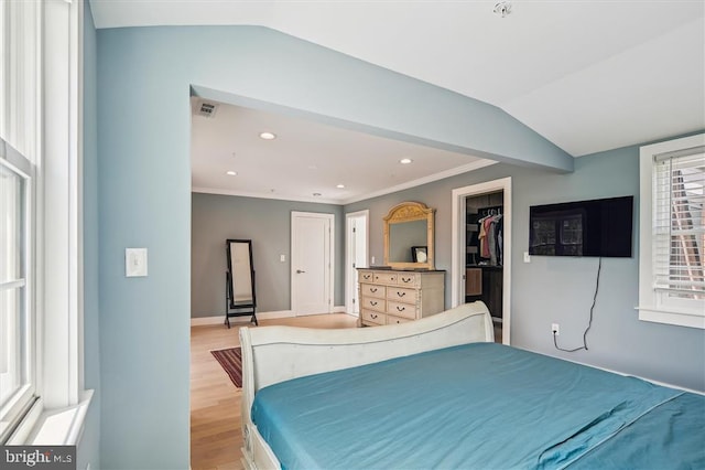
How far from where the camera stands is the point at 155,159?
5.17ft

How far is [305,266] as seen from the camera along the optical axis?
6.95 m

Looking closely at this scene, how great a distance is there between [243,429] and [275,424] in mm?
612

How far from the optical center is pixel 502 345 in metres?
2.42

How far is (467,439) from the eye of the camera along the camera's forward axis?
4.01ft

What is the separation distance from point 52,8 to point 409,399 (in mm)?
1874

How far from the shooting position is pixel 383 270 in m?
5.28

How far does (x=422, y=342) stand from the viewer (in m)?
2.32

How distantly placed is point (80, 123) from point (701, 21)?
283 centimetres

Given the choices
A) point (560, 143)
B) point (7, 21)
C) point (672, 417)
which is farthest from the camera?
point (560, 143)

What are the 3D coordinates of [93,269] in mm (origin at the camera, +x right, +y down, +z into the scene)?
(-1012, 135, 1375)

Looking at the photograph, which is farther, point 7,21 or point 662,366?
point 662,366

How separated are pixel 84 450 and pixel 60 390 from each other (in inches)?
9.6

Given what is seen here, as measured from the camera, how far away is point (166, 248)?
1.59 meters

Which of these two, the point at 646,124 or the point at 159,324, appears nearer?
the point at 159,324

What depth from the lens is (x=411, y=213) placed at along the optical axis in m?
5.39

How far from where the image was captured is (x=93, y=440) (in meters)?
1.30

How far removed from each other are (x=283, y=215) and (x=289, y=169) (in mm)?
2237

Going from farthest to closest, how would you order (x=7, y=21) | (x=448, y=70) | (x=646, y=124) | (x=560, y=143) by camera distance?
1. (x=560, y=143)
2. (x=646, y=124)
3. (x=448, y=70)
4. (x=7, y=21)

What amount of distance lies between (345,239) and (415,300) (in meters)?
2.91

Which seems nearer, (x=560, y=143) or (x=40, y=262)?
(x=40, y=262)

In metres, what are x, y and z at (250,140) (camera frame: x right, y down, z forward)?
(-1.00, -0.92, 3.46)

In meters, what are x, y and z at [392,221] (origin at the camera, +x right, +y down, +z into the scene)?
(0.67, -0.23, 5.84)
